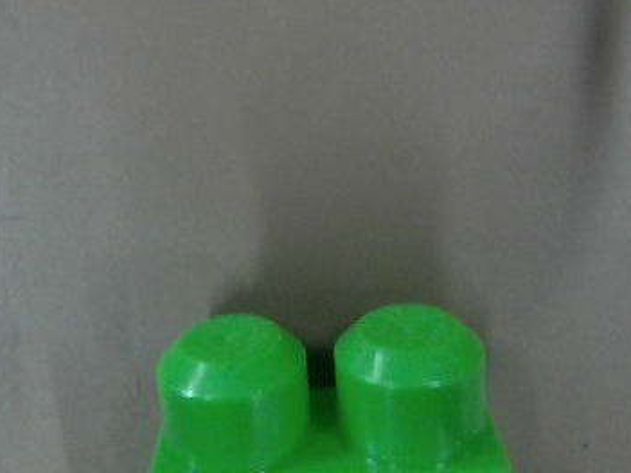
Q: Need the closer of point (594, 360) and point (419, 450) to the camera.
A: Point (419, 450).
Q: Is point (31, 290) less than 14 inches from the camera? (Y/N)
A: Y.
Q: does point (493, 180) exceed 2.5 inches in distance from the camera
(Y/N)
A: Y.
